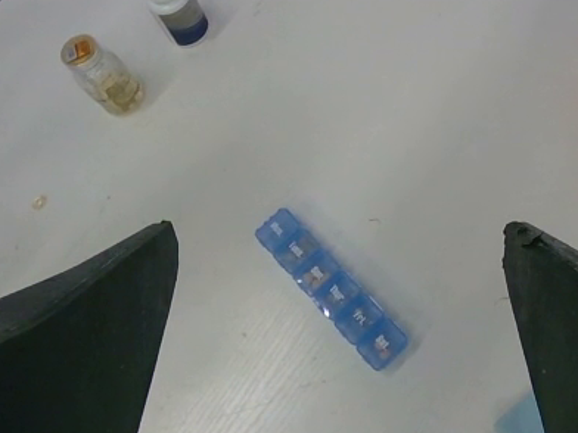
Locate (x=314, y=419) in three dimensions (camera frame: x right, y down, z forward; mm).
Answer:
(23, 169, 497)

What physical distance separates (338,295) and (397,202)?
0.11 m

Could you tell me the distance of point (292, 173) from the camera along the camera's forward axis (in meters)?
0.58

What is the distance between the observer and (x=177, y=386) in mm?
537

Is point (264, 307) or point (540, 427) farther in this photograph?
point (264, 307)

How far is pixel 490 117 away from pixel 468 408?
10.70 inches

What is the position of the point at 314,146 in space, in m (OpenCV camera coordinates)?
(0.027, -0.072, 0.585)

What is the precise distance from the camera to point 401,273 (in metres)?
0.52

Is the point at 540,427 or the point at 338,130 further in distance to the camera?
the point at 338,130

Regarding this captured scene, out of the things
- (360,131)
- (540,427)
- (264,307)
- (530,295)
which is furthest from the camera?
(360,131)

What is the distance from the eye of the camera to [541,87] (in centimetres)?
54.4

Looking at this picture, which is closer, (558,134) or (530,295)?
(530,295)

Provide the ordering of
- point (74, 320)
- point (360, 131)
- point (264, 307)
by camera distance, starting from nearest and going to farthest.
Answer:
point (74, 320) → point (264, 307) → point (360, 131)

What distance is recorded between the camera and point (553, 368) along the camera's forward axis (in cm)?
11.3

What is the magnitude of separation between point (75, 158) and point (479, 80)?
443 millimetres

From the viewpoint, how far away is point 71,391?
0.10 meters

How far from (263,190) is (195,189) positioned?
7.3 cm

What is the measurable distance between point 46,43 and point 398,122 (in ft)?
1.49

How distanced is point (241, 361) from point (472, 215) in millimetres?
247

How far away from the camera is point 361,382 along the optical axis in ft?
1.63

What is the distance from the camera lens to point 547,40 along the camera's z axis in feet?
1.84

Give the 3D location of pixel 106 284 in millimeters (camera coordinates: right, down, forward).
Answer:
(-33, 12, 112)

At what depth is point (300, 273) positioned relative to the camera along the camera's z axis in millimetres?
521
